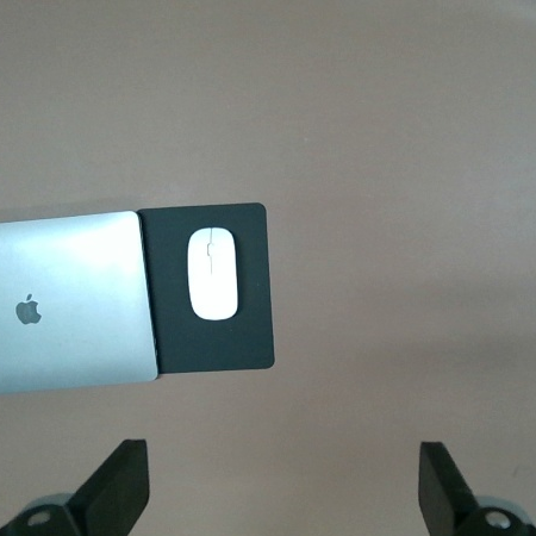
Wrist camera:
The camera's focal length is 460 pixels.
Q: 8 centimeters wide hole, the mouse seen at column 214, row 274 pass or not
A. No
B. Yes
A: B
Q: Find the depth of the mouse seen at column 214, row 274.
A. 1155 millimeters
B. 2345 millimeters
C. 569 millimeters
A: C
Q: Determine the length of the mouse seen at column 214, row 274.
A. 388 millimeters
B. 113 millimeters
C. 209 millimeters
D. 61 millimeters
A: B
